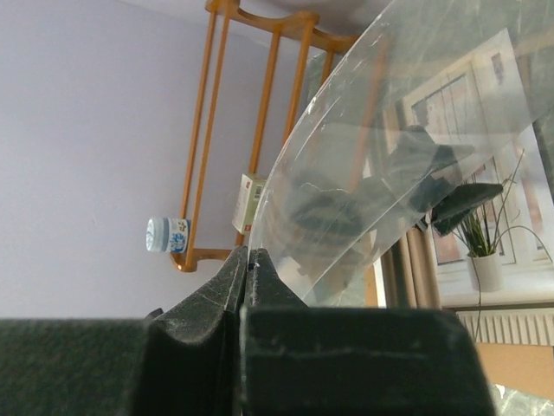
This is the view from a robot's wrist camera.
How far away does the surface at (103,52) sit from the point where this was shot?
Maybe 73.6 cm.
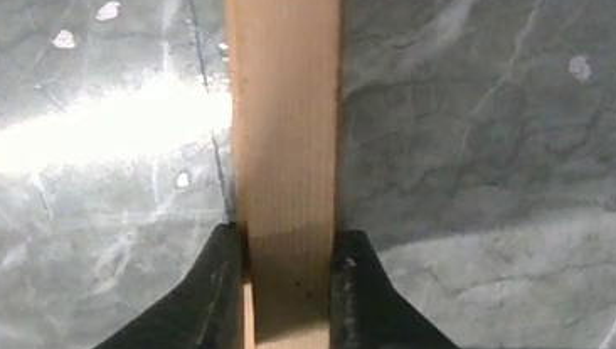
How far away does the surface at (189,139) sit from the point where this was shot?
Maybe 14.4 cm.
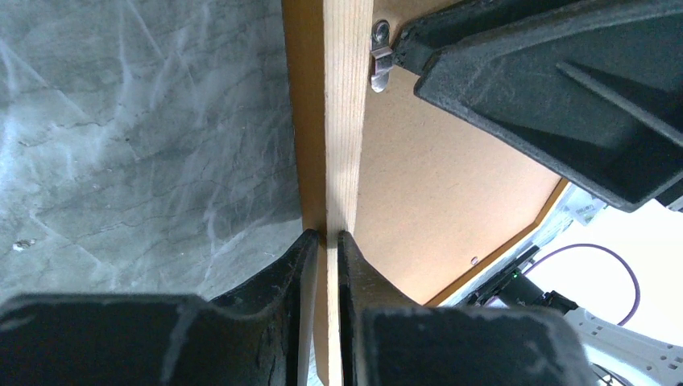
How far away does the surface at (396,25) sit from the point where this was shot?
Maybe 10.9 cm.
